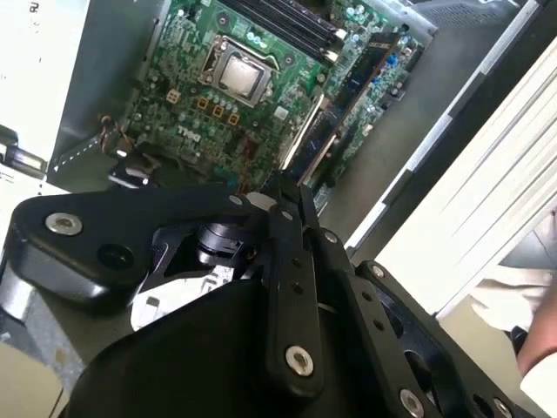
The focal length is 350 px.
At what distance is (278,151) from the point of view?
36.3cm

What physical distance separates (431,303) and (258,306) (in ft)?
1.78

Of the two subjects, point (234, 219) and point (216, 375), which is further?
point (234, 219)

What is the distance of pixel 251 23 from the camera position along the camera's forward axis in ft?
1.12

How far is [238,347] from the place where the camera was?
0.224 feet

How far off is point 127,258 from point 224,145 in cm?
34.2

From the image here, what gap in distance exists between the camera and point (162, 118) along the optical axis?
1.260 feet

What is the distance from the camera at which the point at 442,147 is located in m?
0.24

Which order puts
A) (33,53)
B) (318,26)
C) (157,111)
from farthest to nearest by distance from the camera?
(157,111) > (318,26) > (33,53)

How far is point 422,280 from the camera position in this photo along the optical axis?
51.7 centimetres

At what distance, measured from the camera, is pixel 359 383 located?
0.231 feet

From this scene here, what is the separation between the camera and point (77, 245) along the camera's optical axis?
2.62 inches

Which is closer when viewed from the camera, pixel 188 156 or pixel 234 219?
pixel 234 219

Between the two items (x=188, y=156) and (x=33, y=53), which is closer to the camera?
(x=33, y=53)

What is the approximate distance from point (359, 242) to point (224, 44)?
0.24 m

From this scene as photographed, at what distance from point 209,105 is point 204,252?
0.30 m

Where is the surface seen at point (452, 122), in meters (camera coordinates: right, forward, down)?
(0.121, 0.236, -0.059)

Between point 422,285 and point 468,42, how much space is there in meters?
0.35

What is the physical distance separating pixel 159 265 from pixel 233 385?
1.66 inches

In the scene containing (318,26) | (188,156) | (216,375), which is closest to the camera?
(216,375)

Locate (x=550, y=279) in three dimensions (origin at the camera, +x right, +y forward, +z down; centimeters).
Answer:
(57.0, 71.2, 14.8)

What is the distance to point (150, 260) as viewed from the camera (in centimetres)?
7.3

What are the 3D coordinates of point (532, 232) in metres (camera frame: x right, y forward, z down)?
(0.511, 0.683, 0.049)
